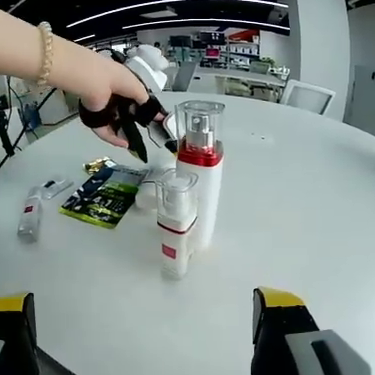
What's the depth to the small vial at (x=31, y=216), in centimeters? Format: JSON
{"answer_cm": 24.6}
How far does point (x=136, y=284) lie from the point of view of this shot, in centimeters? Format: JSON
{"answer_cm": 20.5}
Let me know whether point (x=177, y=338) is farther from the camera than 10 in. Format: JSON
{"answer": false}
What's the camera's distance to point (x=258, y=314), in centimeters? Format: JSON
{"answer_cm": 8.8}
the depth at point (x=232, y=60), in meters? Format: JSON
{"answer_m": 4.287}
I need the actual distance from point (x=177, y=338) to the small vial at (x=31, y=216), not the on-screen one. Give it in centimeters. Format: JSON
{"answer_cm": 26.0}
